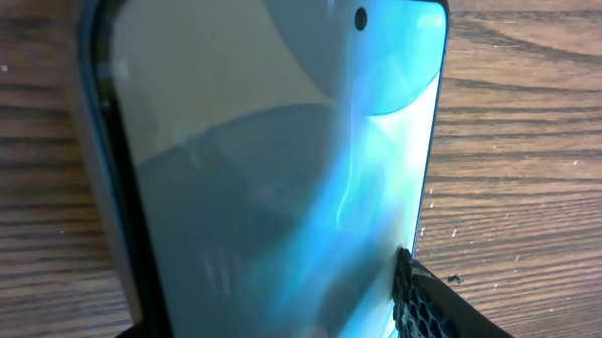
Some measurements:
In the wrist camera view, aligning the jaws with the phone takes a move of one centimetre to the left and six centimetres up.
